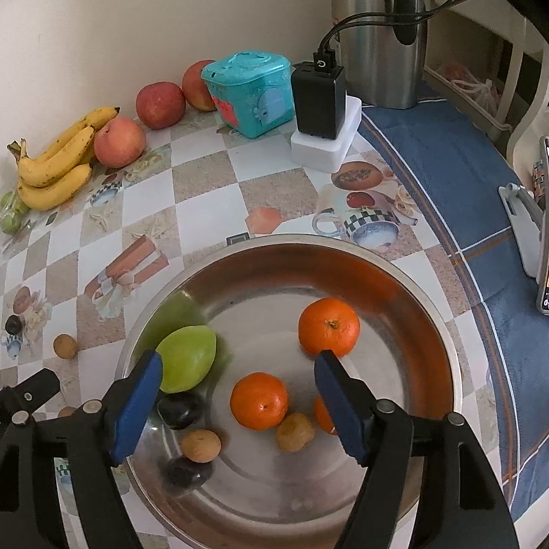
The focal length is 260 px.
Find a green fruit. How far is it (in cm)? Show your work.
Position in the image: (188, 351)
Edge pixels: (184, 327), (191, 388)
Apparent size = √((191 - 184)² + (388 - 327)²) = 61 px
Actual size ≈ 4.2 cm
Distance from the camera = focal length · actual size / apparent size = 260 · 4.2 / 61 = 17.9 cm
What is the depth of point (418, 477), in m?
0.104
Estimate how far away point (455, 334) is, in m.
0.147
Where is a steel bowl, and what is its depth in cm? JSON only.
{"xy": [265, 497], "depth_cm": 14.4}
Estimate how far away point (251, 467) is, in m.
0.156
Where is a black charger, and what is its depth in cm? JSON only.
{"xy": [317, 82], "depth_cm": 15.3}
